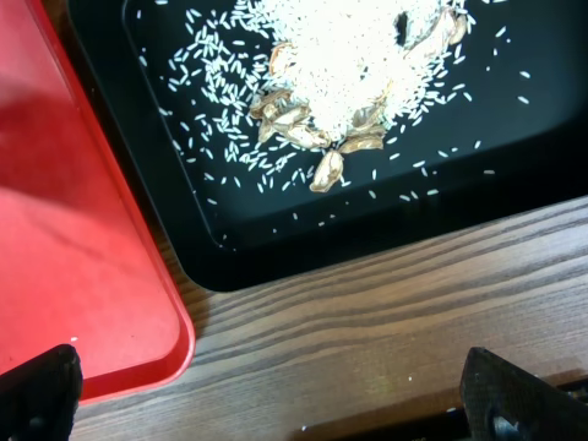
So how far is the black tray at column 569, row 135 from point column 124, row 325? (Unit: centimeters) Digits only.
31.2
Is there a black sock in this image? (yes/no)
no
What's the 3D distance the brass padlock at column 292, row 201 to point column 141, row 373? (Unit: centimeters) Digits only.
brass padlock not visible
